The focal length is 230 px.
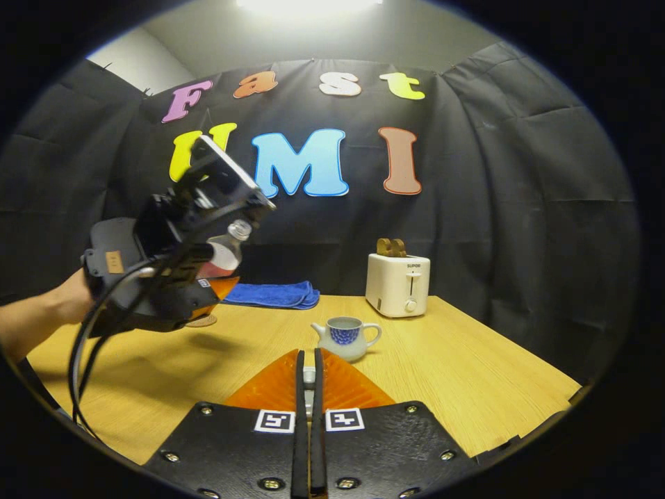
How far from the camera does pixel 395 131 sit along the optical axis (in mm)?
680

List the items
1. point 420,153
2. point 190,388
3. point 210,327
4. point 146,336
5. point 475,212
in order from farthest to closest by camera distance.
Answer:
point 420,153
point 475,212
point 210,327
point 146,336
point 190,388

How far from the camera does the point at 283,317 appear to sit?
48.7cm

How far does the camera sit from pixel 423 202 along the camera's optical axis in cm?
68.2

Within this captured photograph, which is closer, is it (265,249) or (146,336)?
(146,336)

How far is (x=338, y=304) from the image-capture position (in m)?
0.610

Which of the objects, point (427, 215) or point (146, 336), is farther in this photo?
point (427, 215)

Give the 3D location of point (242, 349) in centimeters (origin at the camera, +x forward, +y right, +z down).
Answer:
(30.9, -14.3, 18.7)

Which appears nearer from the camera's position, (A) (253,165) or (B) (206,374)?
(B) (206,374)

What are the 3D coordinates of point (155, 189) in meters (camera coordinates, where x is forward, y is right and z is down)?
(0.656, -0.704, -0.287)

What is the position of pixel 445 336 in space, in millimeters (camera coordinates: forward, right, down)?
(367, 227, 190)

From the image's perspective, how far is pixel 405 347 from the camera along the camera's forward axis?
0.340 metres

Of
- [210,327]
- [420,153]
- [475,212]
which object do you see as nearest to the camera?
[210,327]

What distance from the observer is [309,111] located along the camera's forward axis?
69.2 centimetres

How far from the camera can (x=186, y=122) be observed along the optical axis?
0.689 m

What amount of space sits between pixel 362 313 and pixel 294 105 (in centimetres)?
86.3

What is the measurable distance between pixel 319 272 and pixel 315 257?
0.055 m

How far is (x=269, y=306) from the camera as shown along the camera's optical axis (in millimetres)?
555

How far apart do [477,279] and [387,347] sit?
45.7cm

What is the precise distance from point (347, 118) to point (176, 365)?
91.7 cm

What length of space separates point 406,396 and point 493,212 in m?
0.657

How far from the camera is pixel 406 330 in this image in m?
0.414

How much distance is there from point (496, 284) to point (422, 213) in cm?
35.7
